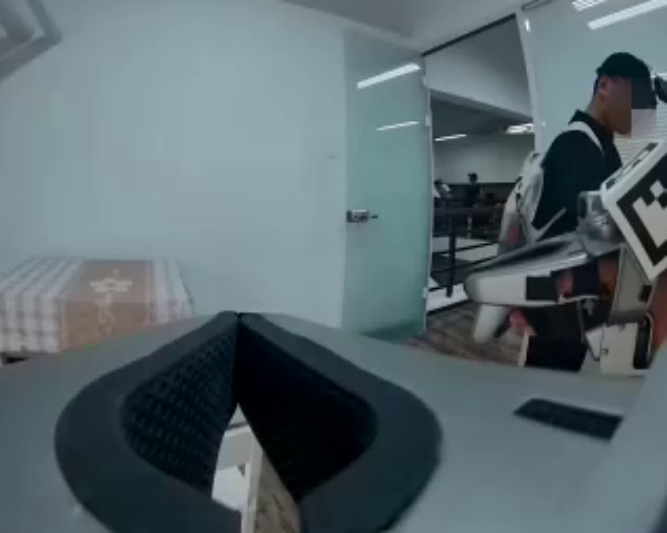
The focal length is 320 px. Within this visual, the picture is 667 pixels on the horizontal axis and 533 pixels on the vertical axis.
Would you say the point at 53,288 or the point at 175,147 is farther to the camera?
the point at 175,147

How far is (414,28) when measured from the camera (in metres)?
2.32

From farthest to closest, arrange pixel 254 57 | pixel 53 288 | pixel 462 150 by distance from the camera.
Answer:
1. pixel 462 150
2. pixel 254 57
3. pixel 53 288

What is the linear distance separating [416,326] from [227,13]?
276.0 cm

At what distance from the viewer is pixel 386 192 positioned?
2.38 metres

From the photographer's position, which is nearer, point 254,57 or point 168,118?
point 168,118

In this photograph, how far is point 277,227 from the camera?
202.5cm

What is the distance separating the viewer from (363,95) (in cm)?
216.2

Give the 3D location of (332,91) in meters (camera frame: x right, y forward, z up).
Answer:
(0.047, 2.050, 1.215)

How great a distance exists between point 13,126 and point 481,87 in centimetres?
414.5

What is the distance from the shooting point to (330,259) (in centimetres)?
230.6

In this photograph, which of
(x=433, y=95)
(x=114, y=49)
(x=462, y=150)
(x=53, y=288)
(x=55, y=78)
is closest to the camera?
(x=53, y=288)

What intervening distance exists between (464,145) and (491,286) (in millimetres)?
3672

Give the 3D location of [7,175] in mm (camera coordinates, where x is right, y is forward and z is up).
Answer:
(-1685, 1061, 350)

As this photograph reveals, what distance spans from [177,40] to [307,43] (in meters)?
0.94

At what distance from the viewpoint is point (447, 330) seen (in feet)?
9.66

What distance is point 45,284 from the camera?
3.147ft

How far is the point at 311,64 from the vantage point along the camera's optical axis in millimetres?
1916

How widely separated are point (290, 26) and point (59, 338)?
226.8 centimetres

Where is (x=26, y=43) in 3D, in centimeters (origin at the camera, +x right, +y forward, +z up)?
(-165.2, 89.1, 113.0)

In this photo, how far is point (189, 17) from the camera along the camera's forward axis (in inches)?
54.35

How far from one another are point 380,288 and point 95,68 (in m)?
2.40

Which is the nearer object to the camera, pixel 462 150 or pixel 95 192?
pixel 95 192
